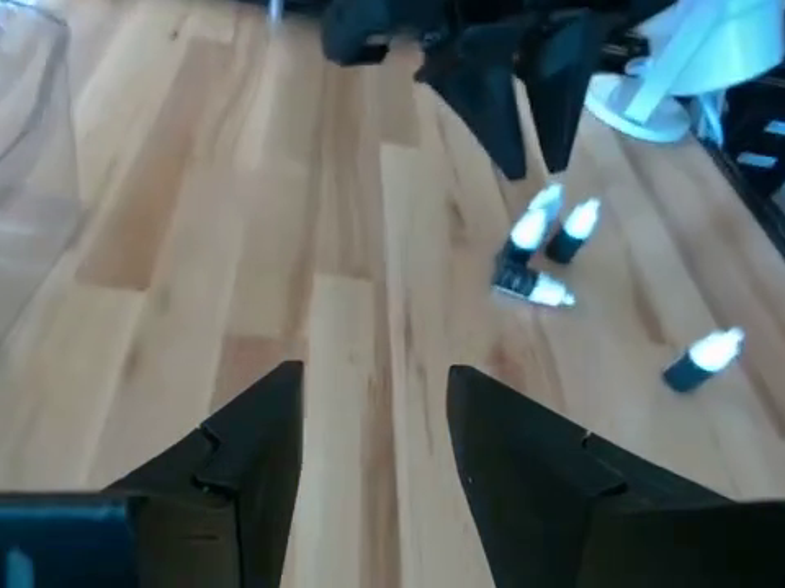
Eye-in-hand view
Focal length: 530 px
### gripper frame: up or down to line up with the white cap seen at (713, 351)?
down

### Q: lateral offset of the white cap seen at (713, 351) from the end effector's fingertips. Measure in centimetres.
right 18.9 centimetres

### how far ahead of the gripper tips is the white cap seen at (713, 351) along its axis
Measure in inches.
6.1 inches

